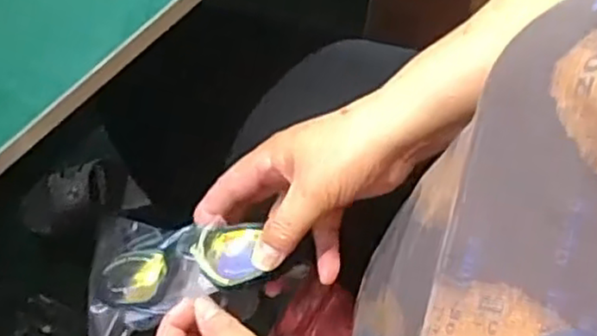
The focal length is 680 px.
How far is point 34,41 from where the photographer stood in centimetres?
38.6

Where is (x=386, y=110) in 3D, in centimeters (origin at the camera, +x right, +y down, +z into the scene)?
(5.3, -3.5, 41.7)

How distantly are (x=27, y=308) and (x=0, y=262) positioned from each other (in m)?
0.088

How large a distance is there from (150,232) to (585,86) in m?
0.322

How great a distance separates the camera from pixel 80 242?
1142 mm

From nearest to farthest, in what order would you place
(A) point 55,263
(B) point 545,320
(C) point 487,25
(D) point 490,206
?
1. (B) point 545,320
2. (D) point 490,206
3. (C) point 487,25
4. (A) point 55,263

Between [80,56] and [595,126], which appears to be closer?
[595,126]

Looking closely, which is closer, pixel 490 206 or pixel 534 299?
pixel 534 299

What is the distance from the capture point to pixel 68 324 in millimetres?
1133

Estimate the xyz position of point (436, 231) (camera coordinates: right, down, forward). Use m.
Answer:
(0.070, 0.032, 0.350)

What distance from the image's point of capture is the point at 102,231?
114.6 cm

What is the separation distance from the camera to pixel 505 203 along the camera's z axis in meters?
0.247

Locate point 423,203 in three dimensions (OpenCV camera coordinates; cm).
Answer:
(7.0, 2.0, 38.3)

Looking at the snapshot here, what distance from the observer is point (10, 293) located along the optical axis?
3.598 ft

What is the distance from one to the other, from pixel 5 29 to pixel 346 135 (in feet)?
0.686

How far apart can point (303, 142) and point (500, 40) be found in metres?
0.134

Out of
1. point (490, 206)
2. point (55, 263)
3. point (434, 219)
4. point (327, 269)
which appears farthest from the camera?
point (55, 263)

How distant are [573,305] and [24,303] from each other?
3.462ft

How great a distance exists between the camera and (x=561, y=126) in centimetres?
23.5

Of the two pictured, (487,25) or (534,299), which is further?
(487,25)

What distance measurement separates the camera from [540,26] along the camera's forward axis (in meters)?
0.275

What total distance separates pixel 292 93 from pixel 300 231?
0.134 m

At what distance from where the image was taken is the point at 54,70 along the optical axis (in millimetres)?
378
